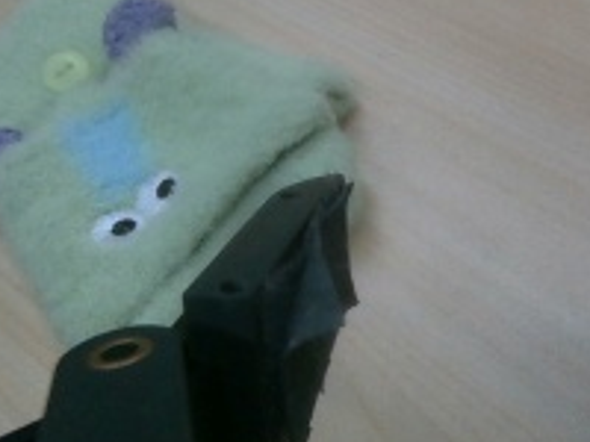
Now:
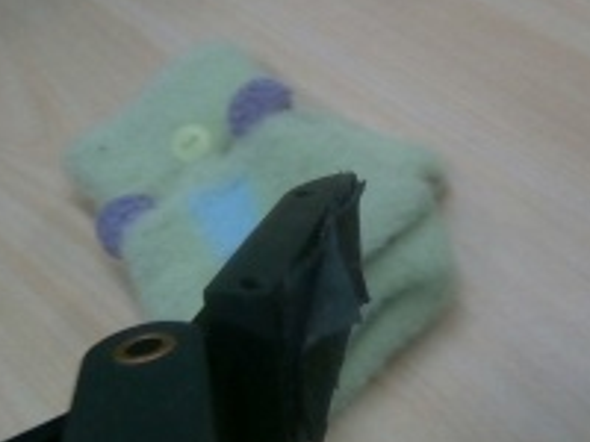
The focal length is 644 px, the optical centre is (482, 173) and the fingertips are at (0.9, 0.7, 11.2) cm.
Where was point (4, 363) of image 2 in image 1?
out of view
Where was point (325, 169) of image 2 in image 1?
[212, 87]
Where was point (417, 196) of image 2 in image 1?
[313, 107]
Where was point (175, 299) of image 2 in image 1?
[42, 233]
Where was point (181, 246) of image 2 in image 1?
[51, 178]
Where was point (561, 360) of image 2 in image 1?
[480, 277]
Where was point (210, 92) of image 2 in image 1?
[86, 16]
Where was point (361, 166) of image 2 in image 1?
[252, 82]
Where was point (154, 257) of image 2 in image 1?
[20, 191]
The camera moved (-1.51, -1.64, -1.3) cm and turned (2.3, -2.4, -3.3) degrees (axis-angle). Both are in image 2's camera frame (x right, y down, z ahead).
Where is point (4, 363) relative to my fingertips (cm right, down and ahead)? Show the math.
Match in image 1: out of view, so can't triangulate
Depth by eye ≈ 16.6 cm
Right of the camera ≈ -12.5 cm
Down from the camera ≈ 5.0 cm
Offset = (right, down, depth) − fingertips = (-12.5, 5.0, 16.6) − (0.9, 0.7, 11.2) = (-13.4, 4.3, 5.4) cm
Is that point where the fingertips would close? no
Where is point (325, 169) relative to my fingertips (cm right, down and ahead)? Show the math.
Match in image 1: (212, 87)
Lens distortion: small
With the camera's turn undone = (212, 87) rotated by (-2.3, 2.4, 3.3) degrees = (249, 100)
Parallax in x = 249 − 325 = -76 px
Pixels from centre = 249 − 482 = -233 px
Depth = (focal length × move right − pixels from centre × move ahead) / parallax = (644 × (-1.51) − (-233) × (-1.3)) / (-76) = (-972.44 − 302.9) / (-76) = -1275.34 / (-76) = 16.8 cm
Right of the camera = (x − centre x) × depth / focal length = (325 − 482) × 16.8 / 644 = -4.1 cm
Down from the camera = (y − centre y) × depth / focal length = (169 − 173) × 16.8 / 644 = -0.1 cm
Offset = (right, down, depth) − fingertips = (-4.1, -0.1, 16.8) − (0.9, 0.7, 11.2) = (-5.0, -0.8, 5.6) cm
Is that point where the fingertips would close? no
